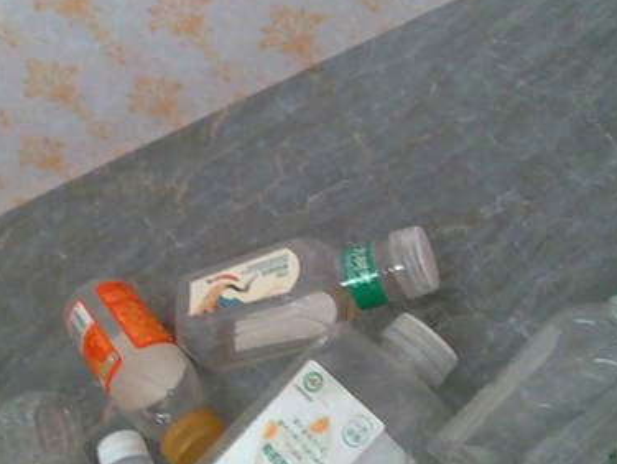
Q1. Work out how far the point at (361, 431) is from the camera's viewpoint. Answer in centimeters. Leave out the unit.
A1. 31.5

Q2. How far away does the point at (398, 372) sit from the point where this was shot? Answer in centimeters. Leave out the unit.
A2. 32.5

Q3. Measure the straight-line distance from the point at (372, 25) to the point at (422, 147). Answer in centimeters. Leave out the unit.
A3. 14.8

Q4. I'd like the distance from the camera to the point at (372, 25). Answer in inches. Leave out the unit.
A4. 22.1

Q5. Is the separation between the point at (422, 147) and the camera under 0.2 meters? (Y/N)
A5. N

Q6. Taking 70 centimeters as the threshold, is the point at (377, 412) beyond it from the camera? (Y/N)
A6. N

